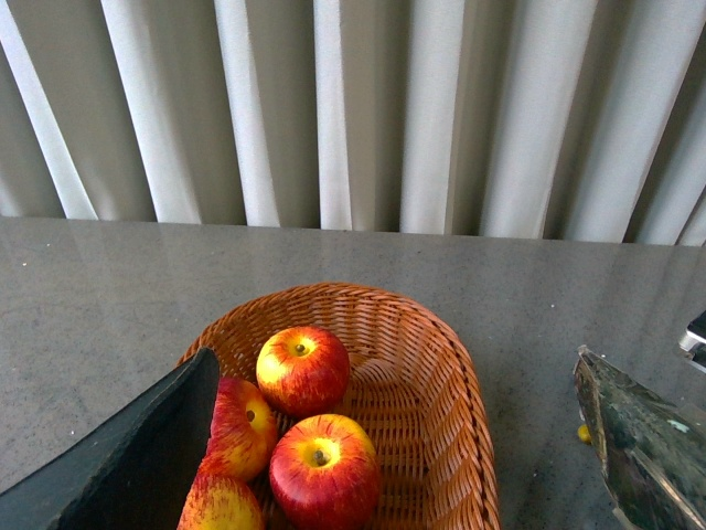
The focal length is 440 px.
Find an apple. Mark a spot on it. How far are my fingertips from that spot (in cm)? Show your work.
Where the fingertips would meet: at (390, 364), depth ≈ 10.2 cm
Apple: at (324, 468), depth ≈ 25.9 cm
Forward = object depth - fingertip depth = 25.9 - 10.2 = 15.7 cm
Right of the fingertips ≈ -2.5 cm
Down from the fingertips ≈ 9.5 cm
Straight-line distance = √(forward² + right² + down²) = √(15.7² + (-2.5)² + 9.5²) = 18.5 cm
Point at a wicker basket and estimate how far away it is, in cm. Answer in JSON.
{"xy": [413, 394], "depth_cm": 38.7}
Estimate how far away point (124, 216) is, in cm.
74.3
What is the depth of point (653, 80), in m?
0.527
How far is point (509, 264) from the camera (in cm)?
61.3
